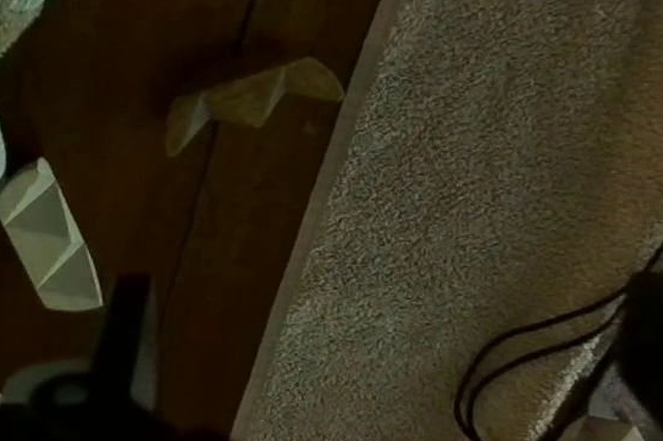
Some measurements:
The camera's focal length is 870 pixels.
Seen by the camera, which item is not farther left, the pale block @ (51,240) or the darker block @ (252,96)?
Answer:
The darker block.
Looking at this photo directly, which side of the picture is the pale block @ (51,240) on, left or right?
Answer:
Left.
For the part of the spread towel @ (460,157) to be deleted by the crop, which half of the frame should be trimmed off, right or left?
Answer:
Right.
